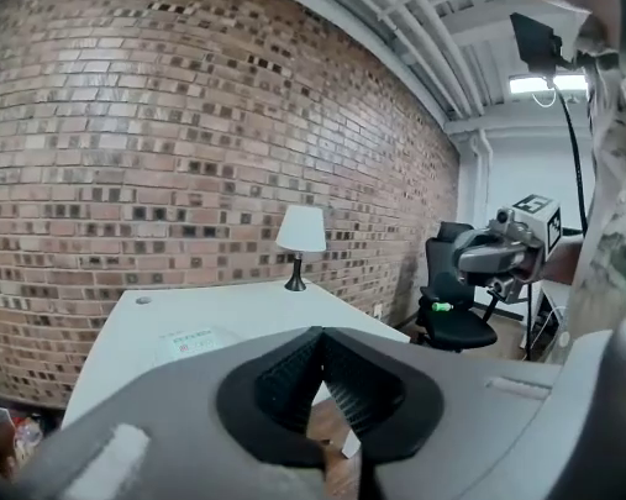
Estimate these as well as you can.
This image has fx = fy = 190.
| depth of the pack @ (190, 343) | 13.1 inches |
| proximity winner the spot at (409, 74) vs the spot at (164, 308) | the spot at (164, 308) |
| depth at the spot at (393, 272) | 58.1 inches |
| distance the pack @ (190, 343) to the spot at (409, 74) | 89.8 inches |
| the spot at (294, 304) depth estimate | 26.4 inches |
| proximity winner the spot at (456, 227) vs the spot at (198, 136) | the spot at (198, 136) |
